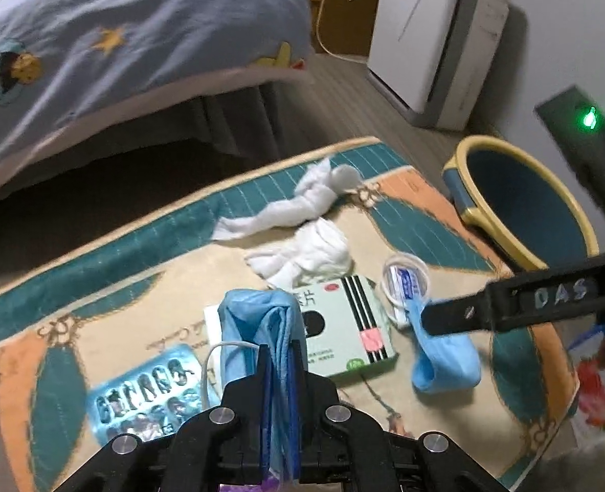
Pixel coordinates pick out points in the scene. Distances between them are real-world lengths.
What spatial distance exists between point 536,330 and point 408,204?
193 mm

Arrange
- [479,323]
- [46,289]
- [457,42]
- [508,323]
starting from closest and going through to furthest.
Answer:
[508,323], [479,323], [46,289], [457,42]

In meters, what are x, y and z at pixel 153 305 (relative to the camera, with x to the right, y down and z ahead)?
(-0.121, 0.046, 0.232)

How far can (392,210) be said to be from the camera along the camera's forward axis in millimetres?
316

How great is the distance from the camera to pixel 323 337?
0.697 feet

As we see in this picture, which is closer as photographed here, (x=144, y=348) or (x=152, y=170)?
(x=144, y=348)

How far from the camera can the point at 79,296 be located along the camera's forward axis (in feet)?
0.727

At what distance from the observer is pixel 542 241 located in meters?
0.423

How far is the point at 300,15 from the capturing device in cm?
33.7

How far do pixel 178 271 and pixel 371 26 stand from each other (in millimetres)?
1395

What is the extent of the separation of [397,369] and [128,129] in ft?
1.658

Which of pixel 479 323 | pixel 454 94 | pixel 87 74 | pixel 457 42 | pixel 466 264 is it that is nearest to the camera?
pixel 479 323

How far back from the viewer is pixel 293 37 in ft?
1.142

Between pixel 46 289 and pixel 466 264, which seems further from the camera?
pixel 466 264

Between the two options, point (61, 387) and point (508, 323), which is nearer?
point (508, 323)

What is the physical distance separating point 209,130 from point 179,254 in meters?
0.288

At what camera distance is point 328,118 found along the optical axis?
0.854 metres

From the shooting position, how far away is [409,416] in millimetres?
198

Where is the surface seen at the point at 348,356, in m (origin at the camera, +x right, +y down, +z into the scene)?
(0.033, 0.076, 0.207)

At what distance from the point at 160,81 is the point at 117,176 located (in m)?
0.394

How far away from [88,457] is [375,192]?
36.2 centimetres

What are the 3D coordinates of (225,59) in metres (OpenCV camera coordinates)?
(-0.092, -0.240, 0.342)

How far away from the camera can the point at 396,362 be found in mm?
224
